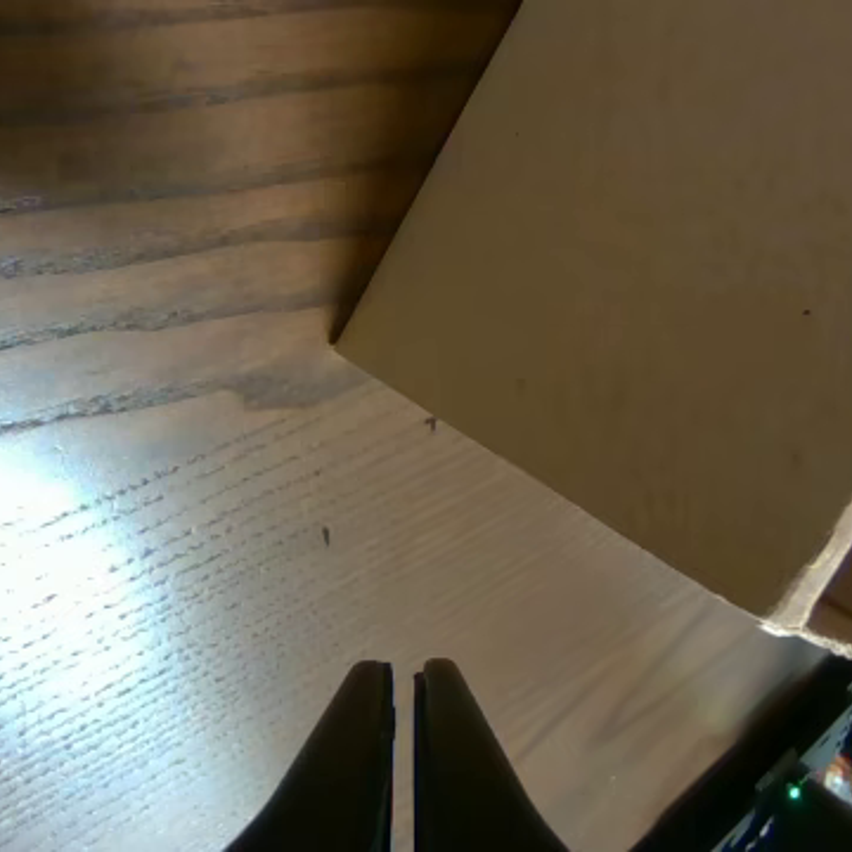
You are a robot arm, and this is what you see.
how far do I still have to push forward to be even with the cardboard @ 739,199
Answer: 4.0 centimeters.
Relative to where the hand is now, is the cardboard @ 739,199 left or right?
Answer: Right.
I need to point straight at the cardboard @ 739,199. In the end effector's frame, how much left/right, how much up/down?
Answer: 4.9 centimeters right, 5.3 centimeters up.
